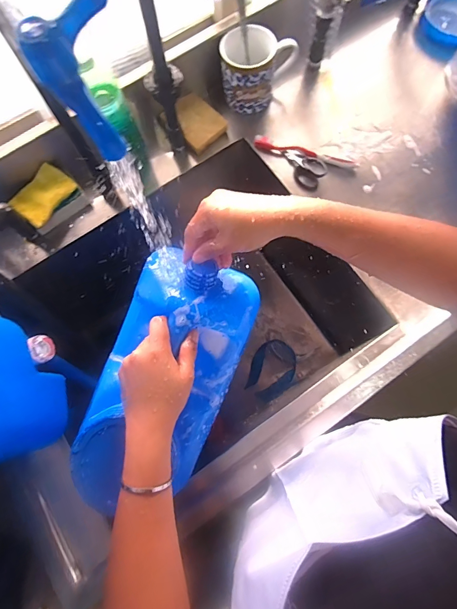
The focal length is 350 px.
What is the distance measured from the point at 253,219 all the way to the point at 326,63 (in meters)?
0.539

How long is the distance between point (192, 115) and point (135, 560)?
64.9 centimetres

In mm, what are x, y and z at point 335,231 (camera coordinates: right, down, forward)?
(106, -72, 351)

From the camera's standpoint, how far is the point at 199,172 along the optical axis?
665 mm

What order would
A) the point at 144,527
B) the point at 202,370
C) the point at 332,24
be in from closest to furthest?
1. the point at 144,527
2. the point at 202,370
3. the point at 332,24

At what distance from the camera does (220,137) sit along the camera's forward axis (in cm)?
64.8

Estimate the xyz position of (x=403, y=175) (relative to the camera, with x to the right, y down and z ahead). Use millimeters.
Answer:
(315, -233, 637)

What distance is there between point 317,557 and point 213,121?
633 millimetres

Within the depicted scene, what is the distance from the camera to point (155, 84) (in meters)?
0.508

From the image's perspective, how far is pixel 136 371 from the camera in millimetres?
382

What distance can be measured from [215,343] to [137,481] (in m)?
0.184

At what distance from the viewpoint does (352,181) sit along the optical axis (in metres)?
0.631

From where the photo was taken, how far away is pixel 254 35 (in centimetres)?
59.5

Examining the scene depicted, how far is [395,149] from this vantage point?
0.639 meters

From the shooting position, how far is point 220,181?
679mm

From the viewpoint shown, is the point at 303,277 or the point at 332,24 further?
the point at 303,277

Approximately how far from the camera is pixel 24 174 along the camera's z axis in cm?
68.4

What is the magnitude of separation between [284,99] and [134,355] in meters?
0.661

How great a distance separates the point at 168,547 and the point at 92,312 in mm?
375

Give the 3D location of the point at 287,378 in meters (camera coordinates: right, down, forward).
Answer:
(0.147, 0.183, 0.879)

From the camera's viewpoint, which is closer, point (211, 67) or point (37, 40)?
point (37, 40)

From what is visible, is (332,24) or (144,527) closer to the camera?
(144,527)

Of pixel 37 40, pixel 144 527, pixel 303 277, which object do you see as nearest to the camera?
pixel 37 40
